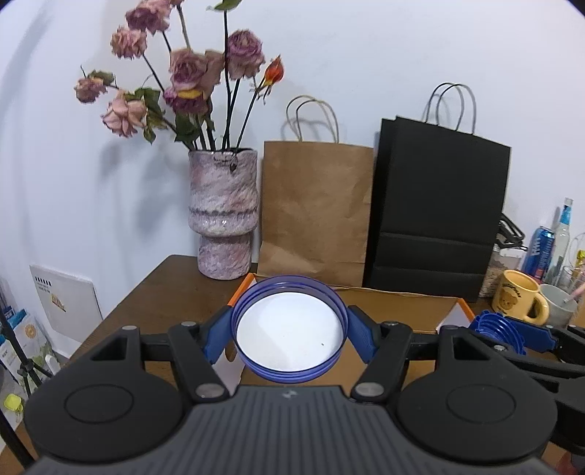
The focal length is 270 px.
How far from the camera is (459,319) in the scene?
33.8cm

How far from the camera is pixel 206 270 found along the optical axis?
0.510 m

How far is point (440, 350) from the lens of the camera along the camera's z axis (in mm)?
75

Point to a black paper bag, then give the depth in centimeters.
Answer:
(438, 208), 42.6 centimeters

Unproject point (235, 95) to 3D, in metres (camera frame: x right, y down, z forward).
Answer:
(-0.082, -0.218, 0.355)

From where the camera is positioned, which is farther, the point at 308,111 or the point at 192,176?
the point at 308,111

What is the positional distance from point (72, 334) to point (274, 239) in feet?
3.222

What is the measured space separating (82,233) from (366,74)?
84.9cm

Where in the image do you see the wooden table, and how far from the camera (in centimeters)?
(153, 303), 41.5 centimeters

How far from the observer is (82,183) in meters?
0.582

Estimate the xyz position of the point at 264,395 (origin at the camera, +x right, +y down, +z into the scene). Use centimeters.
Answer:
(-0.6, 3.6, 5.7)

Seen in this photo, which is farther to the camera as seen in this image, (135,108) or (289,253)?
(289,253)

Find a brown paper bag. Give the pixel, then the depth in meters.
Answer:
(316, 211), 0.493 meters

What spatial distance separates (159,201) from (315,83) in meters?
0.432

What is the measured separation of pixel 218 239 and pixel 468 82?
622 mm

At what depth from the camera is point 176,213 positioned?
591 mm

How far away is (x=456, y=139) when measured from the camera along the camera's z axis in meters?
0.384

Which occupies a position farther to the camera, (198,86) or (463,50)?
(463,50)

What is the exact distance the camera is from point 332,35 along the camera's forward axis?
424mm

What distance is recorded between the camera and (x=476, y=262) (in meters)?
0.446
